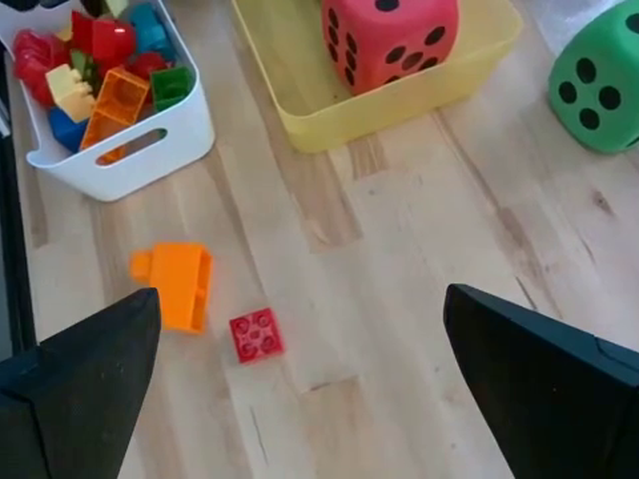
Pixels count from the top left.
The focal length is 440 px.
If this photo were mirrored horizontally, which would appear on the right, the green block at [625, 77] or the red die at [390, 37]?
Options: the green block | the red die
the red die
If the green block at [625, 77] and the red die at [390, 37] were swept leftward together in the camera's view, which of the green block at [625, 77] or the red die at [390, 37] would be at the back, liable to be bumped from behind?
Options: the green block | the red die
the green block
